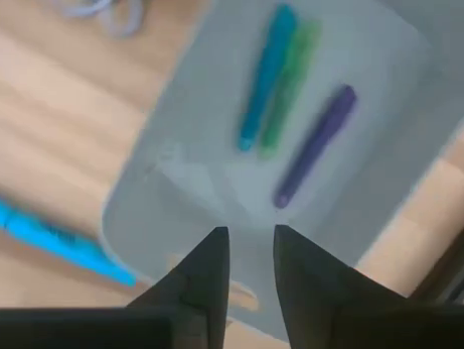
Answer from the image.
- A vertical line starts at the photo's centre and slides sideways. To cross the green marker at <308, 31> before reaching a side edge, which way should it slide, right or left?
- Right.
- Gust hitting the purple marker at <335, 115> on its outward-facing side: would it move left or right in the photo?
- Left.
